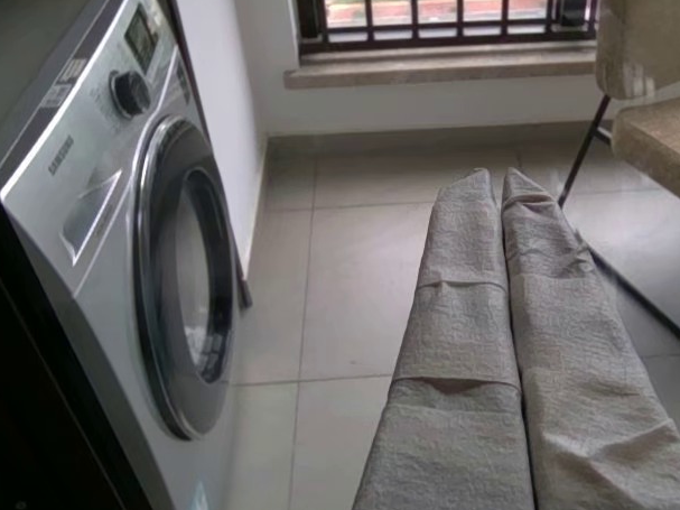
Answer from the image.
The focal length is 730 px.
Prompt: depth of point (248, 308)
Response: Looks like 67.2in.

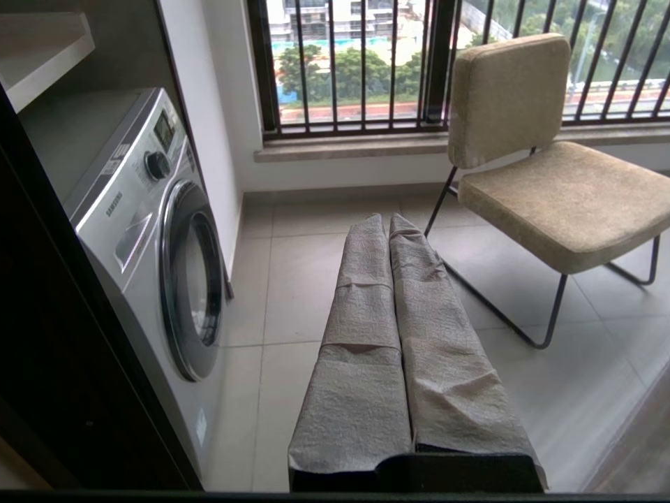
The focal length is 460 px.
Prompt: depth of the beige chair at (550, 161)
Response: Looks like 65.5in.

